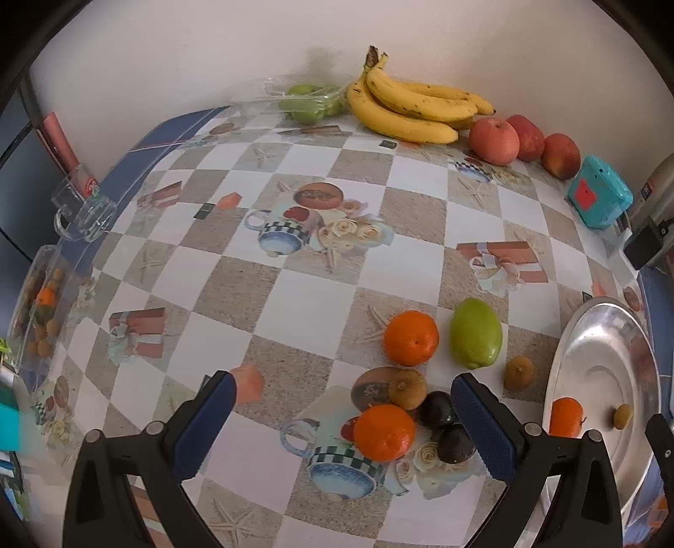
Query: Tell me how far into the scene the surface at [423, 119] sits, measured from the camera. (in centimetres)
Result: 27.4
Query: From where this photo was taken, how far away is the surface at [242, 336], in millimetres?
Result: 193
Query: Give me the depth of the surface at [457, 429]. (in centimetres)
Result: 13.9
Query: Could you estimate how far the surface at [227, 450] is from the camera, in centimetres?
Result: 15.2
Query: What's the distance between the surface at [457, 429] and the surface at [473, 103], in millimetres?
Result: 397
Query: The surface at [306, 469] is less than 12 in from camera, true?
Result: Yep.
